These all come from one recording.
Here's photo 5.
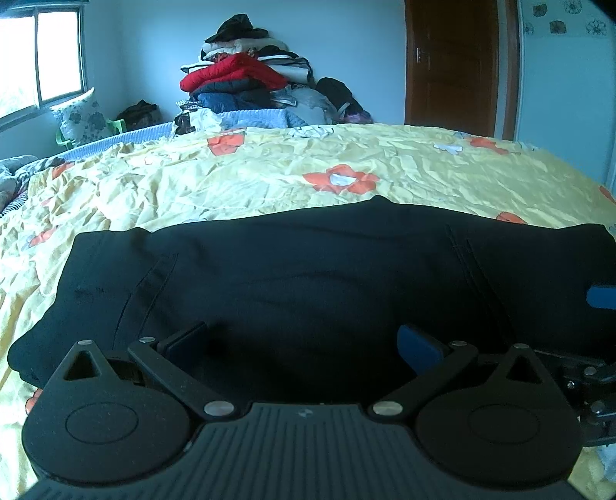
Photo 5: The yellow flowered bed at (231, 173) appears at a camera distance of 388 mm.
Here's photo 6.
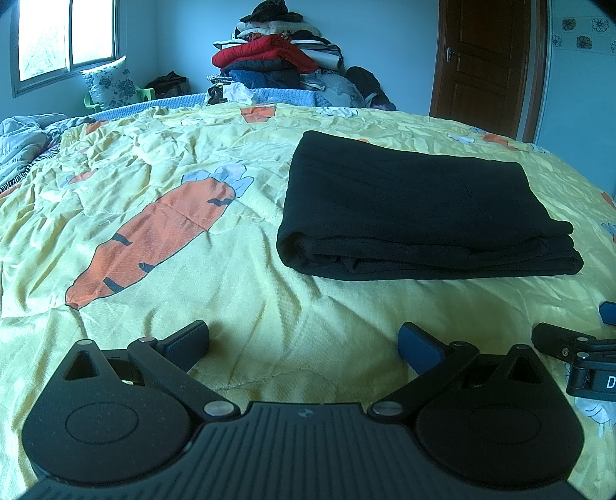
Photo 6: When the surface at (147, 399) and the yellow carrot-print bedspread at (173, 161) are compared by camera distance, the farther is the yellow carrot-print bedspread at (173, 161).
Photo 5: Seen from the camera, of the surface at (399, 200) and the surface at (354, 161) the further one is the surface at (354, 161).
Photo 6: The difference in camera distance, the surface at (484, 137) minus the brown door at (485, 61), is -1107 mm.
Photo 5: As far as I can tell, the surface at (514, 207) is 284 mm from the camera.
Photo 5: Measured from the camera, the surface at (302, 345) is 145 mm away.
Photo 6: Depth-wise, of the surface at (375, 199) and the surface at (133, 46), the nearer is the surface at (375, 199).
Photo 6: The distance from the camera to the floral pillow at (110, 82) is 1477 mm.
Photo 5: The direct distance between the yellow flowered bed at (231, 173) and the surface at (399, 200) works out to 232 mm.
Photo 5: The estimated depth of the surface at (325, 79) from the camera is 2015 mm.
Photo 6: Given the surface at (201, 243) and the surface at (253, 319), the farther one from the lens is the surface at (201, 243).
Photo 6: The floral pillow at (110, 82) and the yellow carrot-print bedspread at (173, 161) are 2081 mm apart.
